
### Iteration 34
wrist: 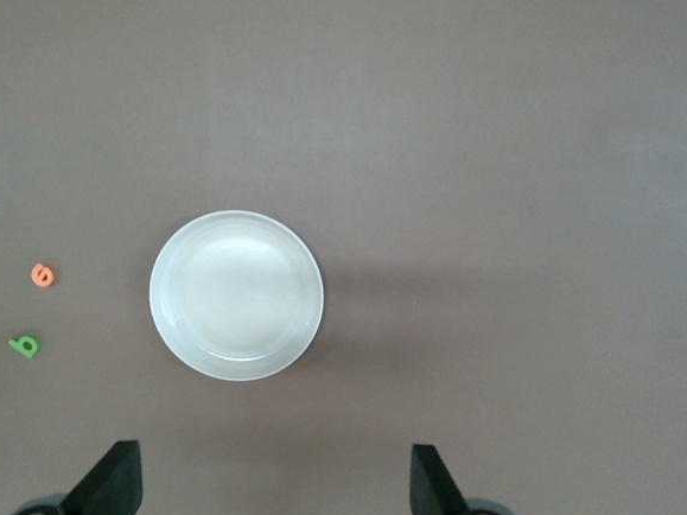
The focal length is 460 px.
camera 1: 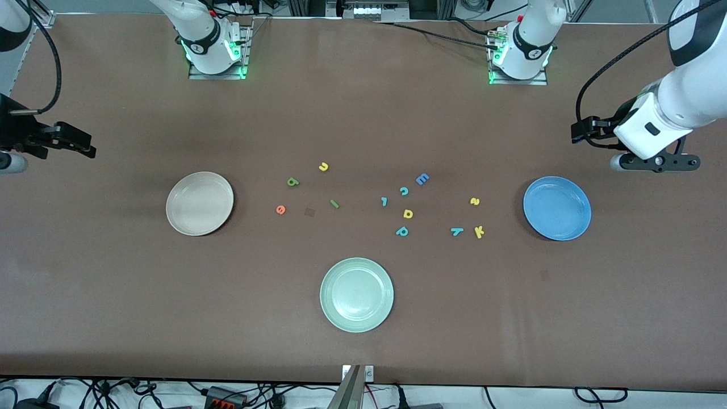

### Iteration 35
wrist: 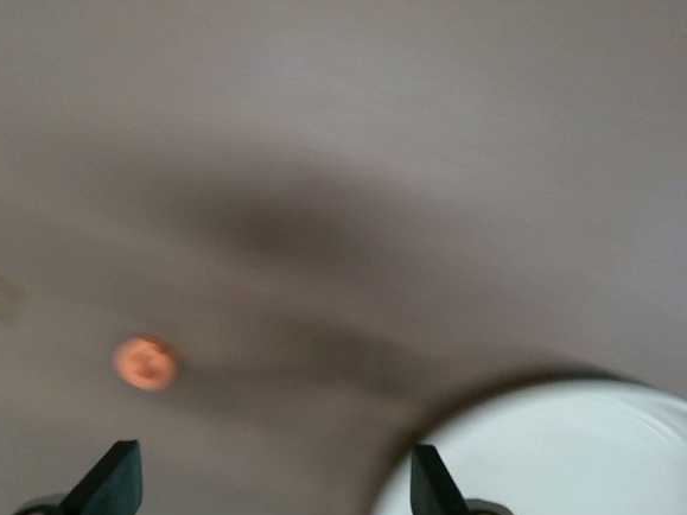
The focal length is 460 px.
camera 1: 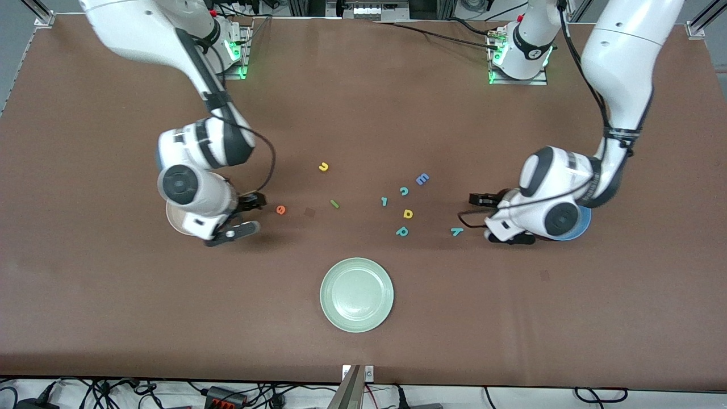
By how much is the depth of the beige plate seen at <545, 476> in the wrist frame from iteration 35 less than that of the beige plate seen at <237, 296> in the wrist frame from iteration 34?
30.2cm.
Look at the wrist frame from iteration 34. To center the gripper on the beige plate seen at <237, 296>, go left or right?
Left.
